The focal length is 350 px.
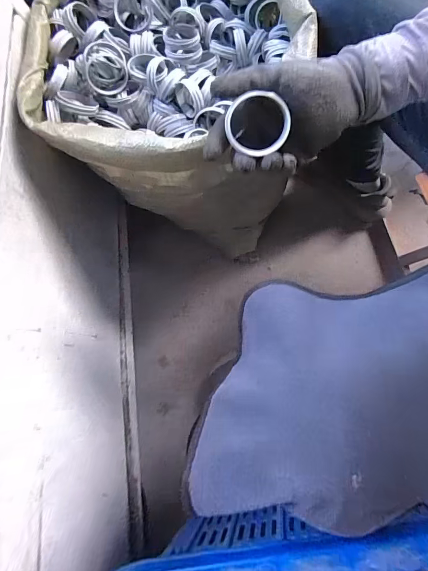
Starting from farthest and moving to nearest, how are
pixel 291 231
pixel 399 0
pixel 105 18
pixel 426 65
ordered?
pixel 291 231, pixel 105 18, pixel 399 0, pixel 426 65

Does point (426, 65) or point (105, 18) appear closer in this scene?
point (426, 65)

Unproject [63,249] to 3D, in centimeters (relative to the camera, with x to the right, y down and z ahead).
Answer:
(-22.4, -6.9, 56.8)

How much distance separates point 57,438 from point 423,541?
40.0 cm

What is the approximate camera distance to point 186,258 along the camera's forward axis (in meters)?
0.809

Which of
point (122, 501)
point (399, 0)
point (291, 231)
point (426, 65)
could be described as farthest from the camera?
point (291, 231)

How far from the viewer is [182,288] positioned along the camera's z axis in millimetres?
825

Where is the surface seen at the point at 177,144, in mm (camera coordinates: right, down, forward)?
(-40, -166, 378)

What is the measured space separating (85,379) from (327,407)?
41.3cm

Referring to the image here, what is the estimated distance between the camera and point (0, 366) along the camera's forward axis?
423 millimetres

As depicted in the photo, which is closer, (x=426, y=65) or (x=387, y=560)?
(x=426, y=65)

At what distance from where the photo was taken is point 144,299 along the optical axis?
81.8cm

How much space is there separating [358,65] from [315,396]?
0.284 meters

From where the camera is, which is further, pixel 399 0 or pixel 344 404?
pixel 399 0

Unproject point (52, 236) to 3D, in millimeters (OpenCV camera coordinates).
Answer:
(-229, -85, 538)

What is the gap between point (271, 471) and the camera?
0.956 ft

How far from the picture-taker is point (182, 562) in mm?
415

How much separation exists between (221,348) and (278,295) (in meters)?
0.500

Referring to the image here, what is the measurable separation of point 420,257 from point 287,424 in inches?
23.20

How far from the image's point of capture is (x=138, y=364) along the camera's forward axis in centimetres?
81.9

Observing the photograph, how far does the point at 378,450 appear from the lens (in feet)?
0.889

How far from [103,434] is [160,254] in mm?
336

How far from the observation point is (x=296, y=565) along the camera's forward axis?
390 millimetres
